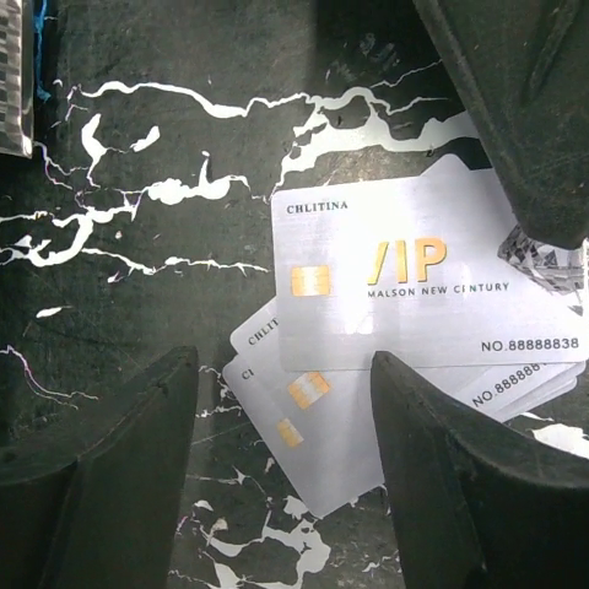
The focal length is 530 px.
### Can you tell me the distance from the gripper's fingers to the card seen at (x=412, y=275)? Round it. Tell me briefly.
That's about 4 cm.

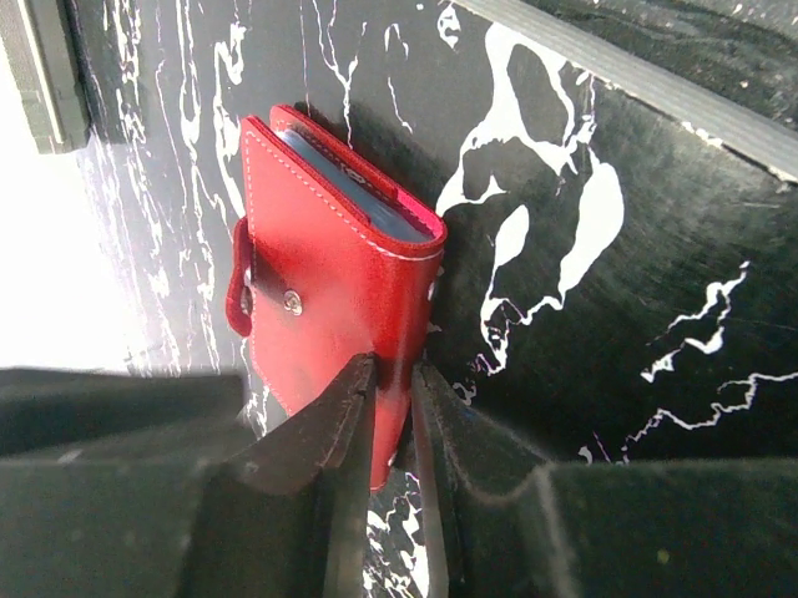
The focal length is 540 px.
### Can you tell me the distance from the gripper's fingers to the small red folding card holder seen at (x=332, y=280)? Round it. Tell me briefly.
That's about 3 cm.

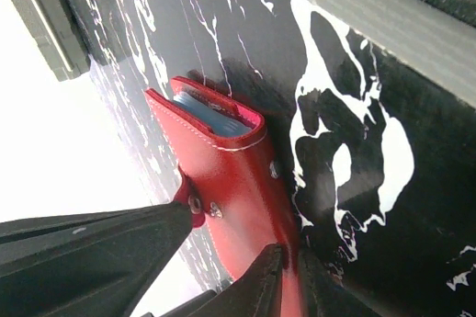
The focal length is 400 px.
### Can you tell me the distance from the gripper's fingers to the small red folding card holder seen at (x=226, y=166)? Round it. Tell me briefly.
That's about 4 cm.

